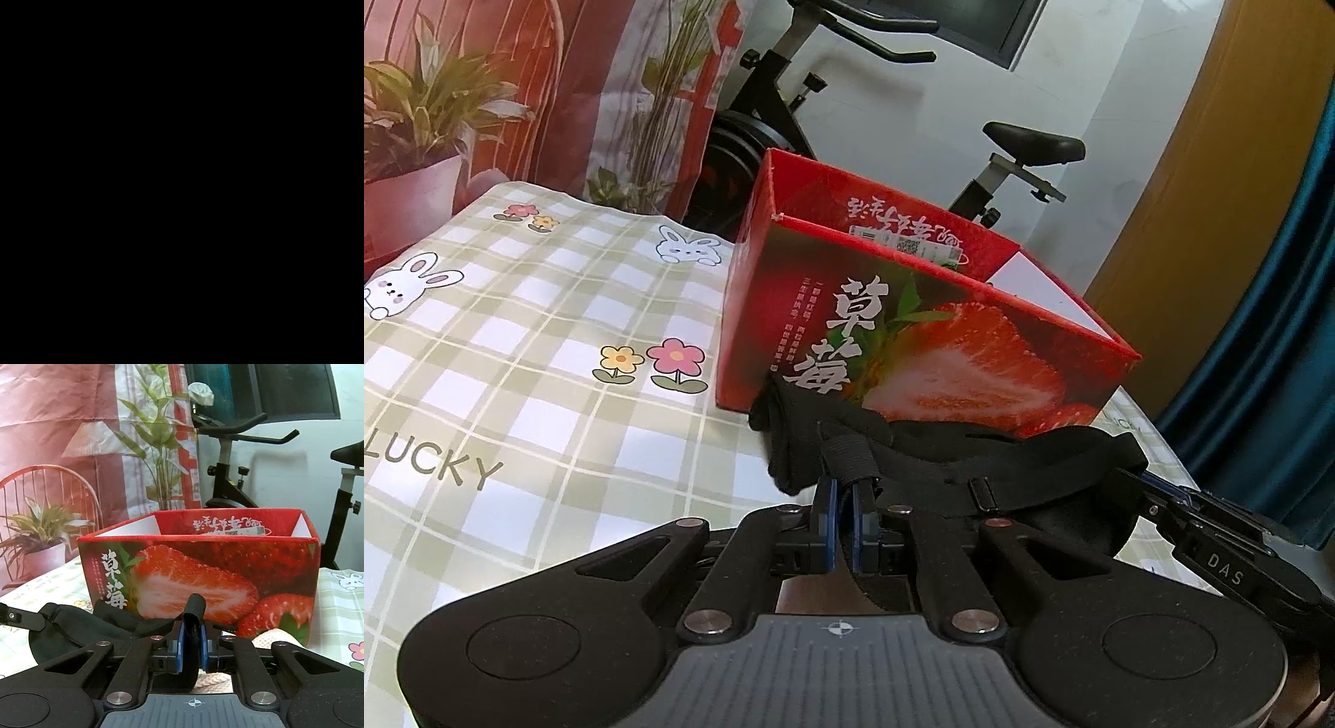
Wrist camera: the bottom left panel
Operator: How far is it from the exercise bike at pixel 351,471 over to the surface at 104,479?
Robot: 90 centimeters.
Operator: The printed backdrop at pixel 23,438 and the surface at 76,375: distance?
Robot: 29 centimeters.
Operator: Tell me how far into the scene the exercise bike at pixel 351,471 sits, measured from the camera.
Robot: 73 centimeters.
